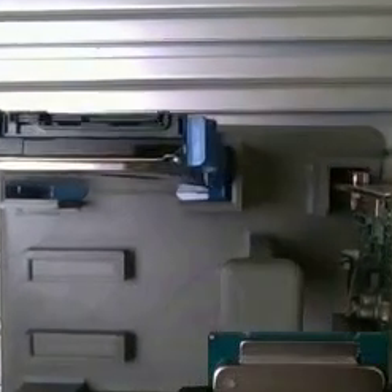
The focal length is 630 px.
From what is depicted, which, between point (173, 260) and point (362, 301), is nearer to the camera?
point (362, 301)

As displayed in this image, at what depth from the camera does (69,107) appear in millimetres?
369

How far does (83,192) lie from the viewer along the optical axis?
35.7 cm

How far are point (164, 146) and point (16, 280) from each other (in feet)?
0.631

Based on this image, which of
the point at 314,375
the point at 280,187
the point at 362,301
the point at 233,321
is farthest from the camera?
the point at 280,187

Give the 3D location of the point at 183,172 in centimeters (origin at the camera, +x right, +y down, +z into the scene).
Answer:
(-0.4, -0.8, 21.9)

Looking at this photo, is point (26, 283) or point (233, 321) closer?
point (233, 321)

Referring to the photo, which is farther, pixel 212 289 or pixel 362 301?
pixel 212 289

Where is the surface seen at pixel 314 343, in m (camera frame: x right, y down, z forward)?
(0.027, 0.034, 0.140)

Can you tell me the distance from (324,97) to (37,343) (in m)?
0.213

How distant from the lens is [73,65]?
1.208ft

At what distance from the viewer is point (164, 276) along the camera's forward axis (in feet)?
1.163

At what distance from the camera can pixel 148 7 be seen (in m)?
0.363

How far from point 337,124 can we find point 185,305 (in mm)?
134

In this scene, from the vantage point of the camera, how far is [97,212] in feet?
1.177

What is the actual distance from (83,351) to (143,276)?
53mm

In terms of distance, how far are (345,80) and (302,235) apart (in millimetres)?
91

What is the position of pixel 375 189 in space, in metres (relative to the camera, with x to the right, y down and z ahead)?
(0.075, -0.003, 0.256)

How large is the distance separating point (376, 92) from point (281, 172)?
0.070 m

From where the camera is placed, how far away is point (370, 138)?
34.7cm

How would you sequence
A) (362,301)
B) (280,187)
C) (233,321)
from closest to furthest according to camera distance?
(233,321) < (362,301) < (280,187)

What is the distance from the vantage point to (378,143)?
0.347m

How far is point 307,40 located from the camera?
1.159 ft
